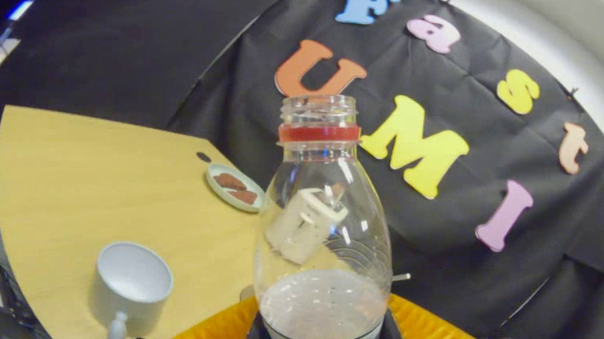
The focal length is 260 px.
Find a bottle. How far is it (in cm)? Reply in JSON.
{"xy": [321, 282], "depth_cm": 9.2}
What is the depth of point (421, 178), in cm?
85.8
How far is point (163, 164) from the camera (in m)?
0.60
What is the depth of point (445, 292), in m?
0.84
